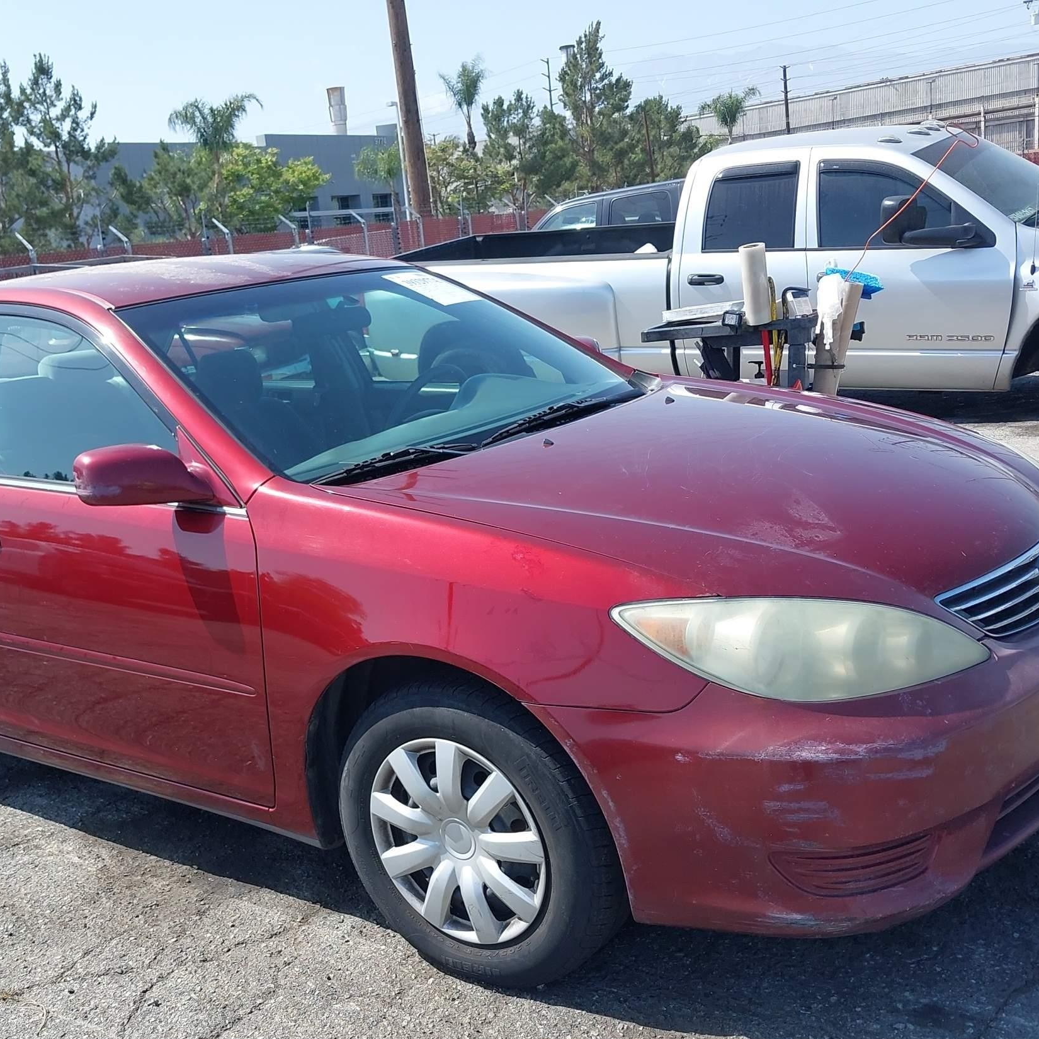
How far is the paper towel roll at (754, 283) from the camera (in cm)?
576.6
